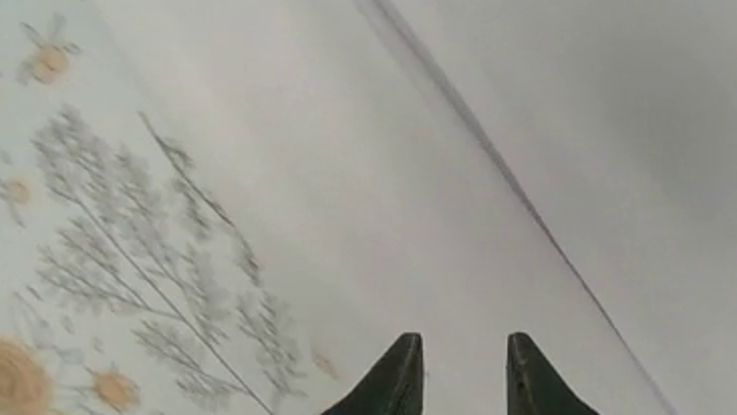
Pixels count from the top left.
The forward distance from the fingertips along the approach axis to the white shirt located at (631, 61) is 12.8 cm.
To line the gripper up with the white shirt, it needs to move 5.3 cm to the right.
